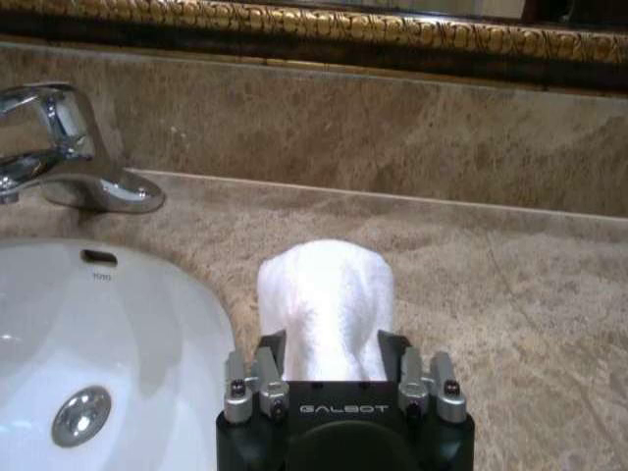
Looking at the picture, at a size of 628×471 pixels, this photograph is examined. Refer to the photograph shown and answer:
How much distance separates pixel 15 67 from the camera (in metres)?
0.325

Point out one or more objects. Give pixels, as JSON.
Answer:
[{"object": "towel", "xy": [328, 295]}]
